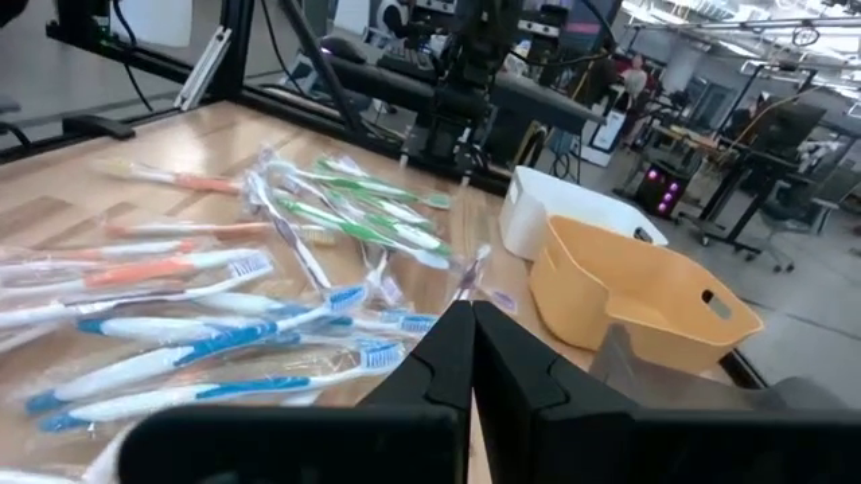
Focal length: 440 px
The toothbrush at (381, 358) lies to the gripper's left.
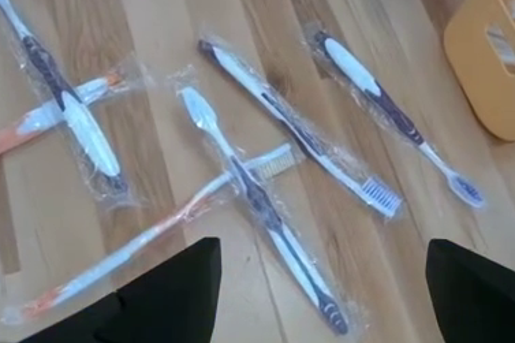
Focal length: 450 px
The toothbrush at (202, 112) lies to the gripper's left.
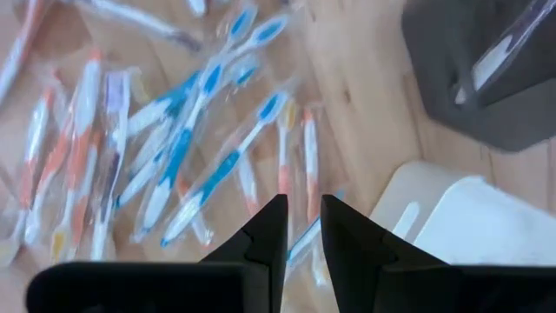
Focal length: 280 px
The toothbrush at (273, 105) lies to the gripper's left.
